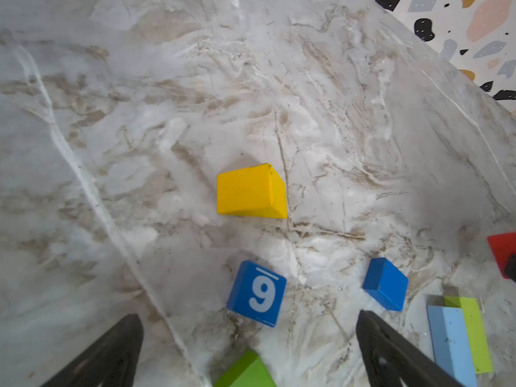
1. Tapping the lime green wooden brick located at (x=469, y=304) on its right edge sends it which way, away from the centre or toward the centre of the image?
toward the centre
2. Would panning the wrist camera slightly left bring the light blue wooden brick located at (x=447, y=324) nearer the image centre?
no
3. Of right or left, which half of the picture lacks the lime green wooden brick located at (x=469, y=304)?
left
